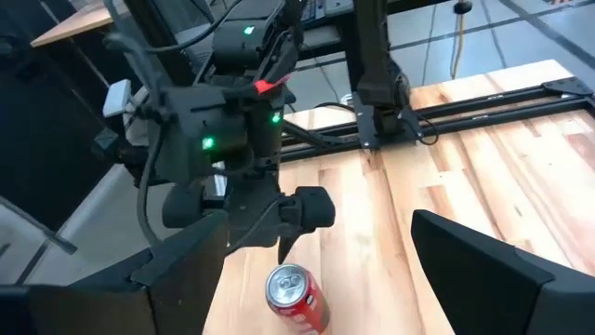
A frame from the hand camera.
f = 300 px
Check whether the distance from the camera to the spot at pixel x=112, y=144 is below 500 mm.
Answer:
No.
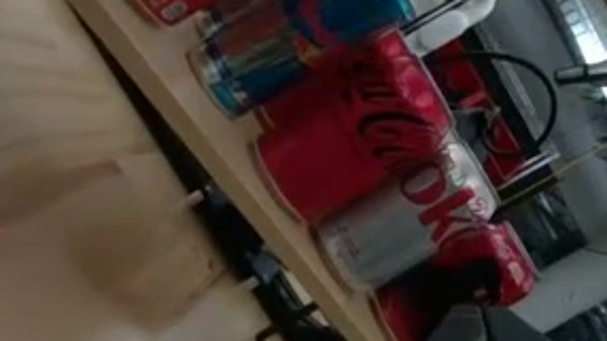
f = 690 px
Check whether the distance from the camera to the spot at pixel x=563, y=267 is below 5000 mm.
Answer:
Yes.
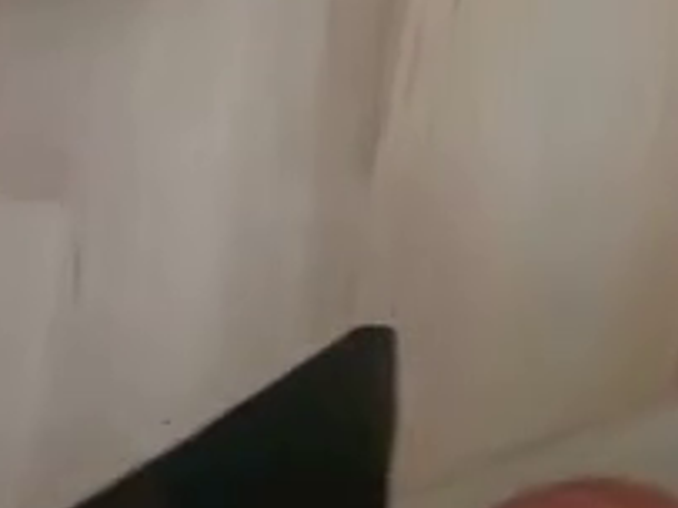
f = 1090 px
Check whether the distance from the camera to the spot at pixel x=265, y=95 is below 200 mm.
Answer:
No.
